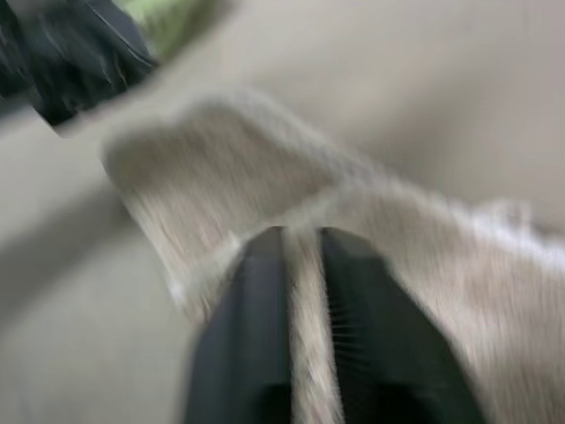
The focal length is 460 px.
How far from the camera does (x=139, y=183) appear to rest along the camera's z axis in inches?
10.83

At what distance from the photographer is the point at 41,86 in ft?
0.599

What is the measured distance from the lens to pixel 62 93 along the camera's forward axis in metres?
0.182

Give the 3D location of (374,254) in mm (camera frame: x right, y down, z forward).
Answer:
(17, 8, 86)

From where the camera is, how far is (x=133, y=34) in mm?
176

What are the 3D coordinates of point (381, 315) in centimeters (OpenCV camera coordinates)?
(1.5, 1.6, 7.1)

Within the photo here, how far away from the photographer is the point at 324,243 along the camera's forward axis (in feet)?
0.298

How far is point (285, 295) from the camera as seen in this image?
0.076 m

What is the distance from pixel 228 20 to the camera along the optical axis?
1.356 feet

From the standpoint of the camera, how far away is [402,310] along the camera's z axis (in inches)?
2.88

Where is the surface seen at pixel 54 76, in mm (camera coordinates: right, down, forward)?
(-94, -56, 180)

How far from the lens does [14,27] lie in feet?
0.553
